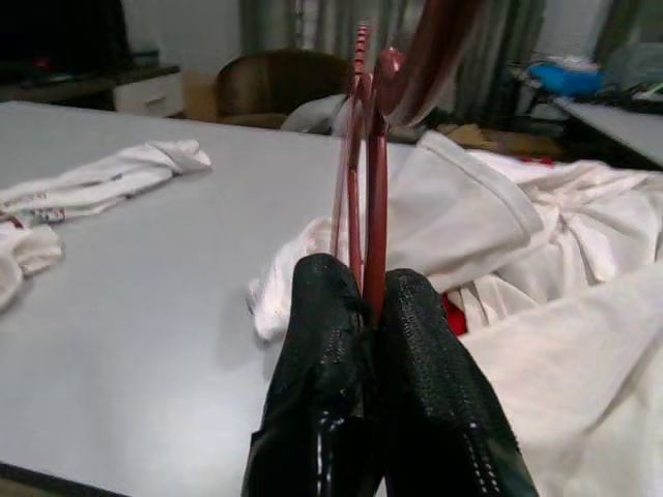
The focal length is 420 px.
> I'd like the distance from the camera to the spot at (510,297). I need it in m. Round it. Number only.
0.27
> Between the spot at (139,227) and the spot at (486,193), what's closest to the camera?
spot at (486,193)
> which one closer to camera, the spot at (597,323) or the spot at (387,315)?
spot at (387,315)
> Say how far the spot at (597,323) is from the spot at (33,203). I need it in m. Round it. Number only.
0.50
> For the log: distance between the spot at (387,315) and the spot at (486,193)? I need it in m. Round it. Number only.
0.23
